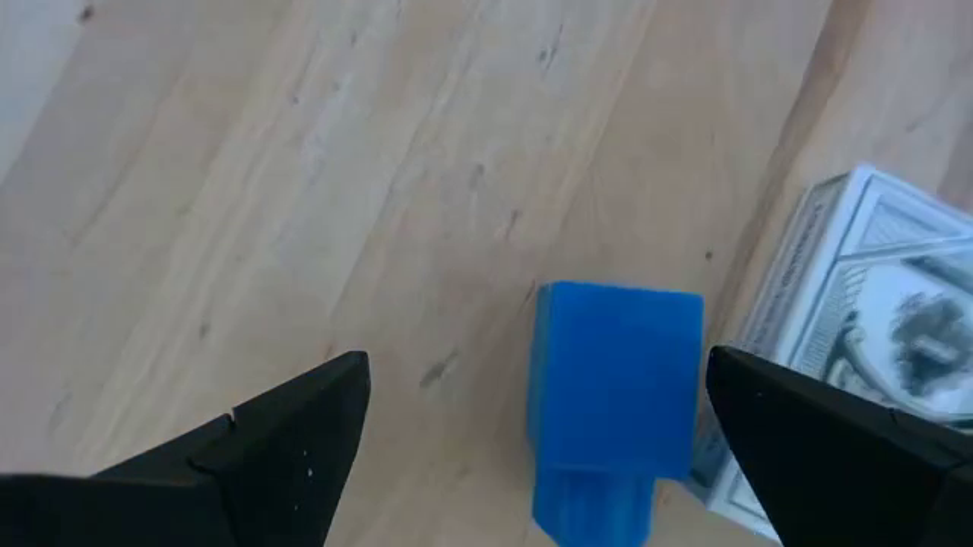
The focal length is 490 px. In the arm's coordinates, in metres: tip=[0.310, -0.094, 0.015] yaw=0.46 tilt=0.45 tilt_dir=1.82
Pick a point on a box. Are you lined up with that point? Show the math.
Box: at (859, 319)
Where the gripper would land: (536, 364)
Offset right in the picture: about 0.080 m
Offset up in the picture: about 0.010 m
Picture right, in the arm's axes = (cos(yaw), sin(yaw)) = (cos(0.46), sin(0.46)) = (0.896, 0.444)
Picture up, in the arm's axes = (-sin(yaw), cos(yaw)) = (-0.444, 0.896)
Move = offset right * picture right + offset up * picture up = 0.080 * (0.896, 0.444) + 0.010 * (-0.444, 0.896) = (0.067, 0.044) m
New position = tip + move = (0.310, -0.094) + (0.067, 0.044) = (0.377, -0.050) m
Length of the move = sqrt(0.067^2 + 0.044^2) = 0.080 m
Lined up (within 0.02 m)? 0.080 >= 0.02, so no
